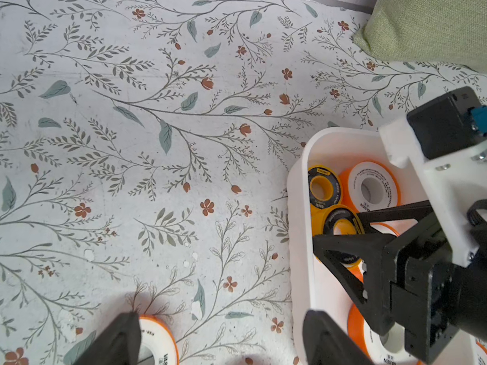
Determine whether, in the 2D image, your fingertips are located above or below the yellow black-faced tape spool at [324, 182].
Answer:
below
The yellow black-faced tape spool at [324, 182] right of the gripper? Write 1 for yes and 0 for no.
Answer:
1
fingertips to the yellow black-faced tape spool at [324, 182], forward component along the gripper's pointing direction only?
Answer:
around 211 millimetres
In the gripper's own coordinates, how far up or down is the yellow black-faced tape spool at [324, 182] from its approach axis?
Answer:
down: 59 millimetres
